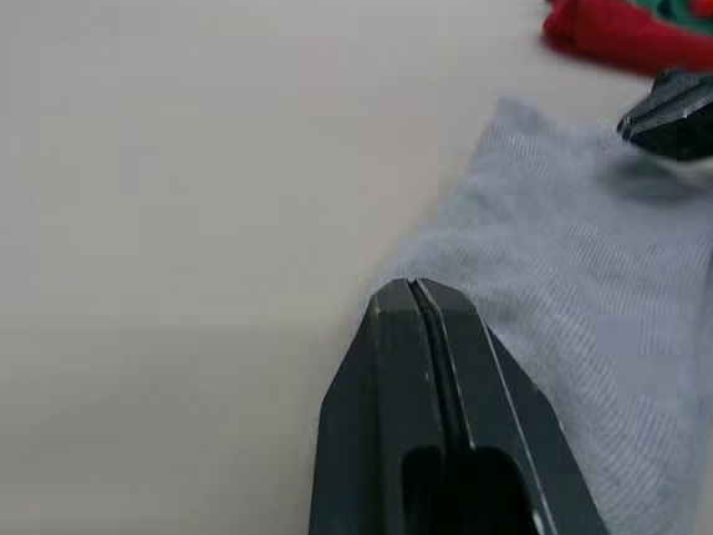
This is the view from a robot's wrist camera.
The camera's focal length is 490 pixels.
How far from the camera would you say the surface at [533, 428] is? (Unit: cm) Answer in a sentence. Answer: From where the picture was taken, the surface at [533, 428] is about 6.0 cm away.
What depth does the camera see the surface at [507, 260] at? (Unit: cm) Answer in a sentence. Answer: Along the camera's viewing axis, the surface at [507, 260] is 12.5 cm out.
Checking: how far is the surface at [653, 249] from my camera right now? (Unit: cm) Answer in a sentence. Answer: From the viewpoint of this photo, the surface at [653, 249] is 14.3 cm away.
